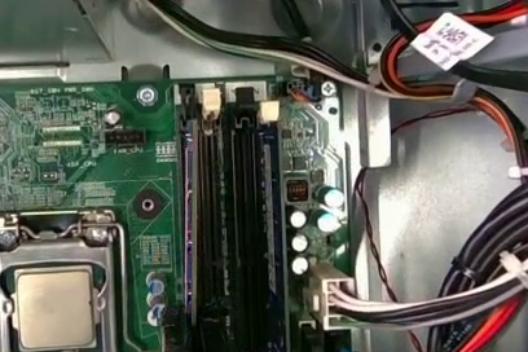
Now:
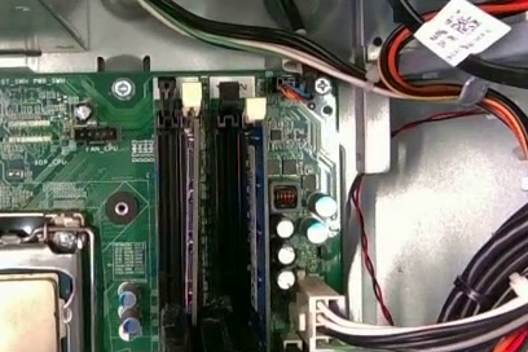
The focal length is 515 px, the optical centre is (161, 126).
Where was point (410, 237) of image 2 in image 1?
[411, 225]
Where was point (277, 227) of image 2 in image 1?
[291, 217]
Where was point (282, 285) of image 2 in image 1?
[296, 270]
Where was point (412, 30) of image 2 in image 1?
[408, 39]
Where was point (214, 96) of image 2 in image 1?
[230, 100]
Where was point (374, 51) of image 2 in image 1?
[374, 55]
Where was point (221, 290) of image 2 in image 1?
[240, 278]
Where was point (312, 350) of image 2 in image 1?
[326, 327]
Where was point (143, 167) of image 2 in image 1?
[166, 167]
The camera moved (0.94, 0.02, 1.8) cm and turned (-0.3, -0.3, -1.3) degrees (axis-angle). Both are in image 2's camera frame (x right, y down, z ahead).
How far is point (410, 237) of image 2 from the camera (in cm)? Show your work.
Same point in image 1: (411, 225)
Lens distortion: small
Without the rotation = (411, 225) rotated by (0.3, 0.3, 1.3) degrees = (412, 228)
Disparity in y = 228 - 237 = -9 px, too small to triangulate
Depth ≈ 20.6 cm
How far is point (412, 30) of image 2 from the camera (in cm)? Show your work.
Same point in image 1: (408, 39)
Lens distortion: small
Without the rotation = (408, 39) rotated by (0.3, 0.3, 1.3) degrees = (413, 42)
Disparity in y = 42 - 30 = 12 px
Pixels from centre = 42 - 126 = -84 px
Depth = (focal length * move down - pixels from centre * move ahead) / disparity = (515 * 0.02 - (-84) * 1.8) / 12 = (10.3 - (-151.2)) / 12 = 161.5 / 12 = 13.5 cm
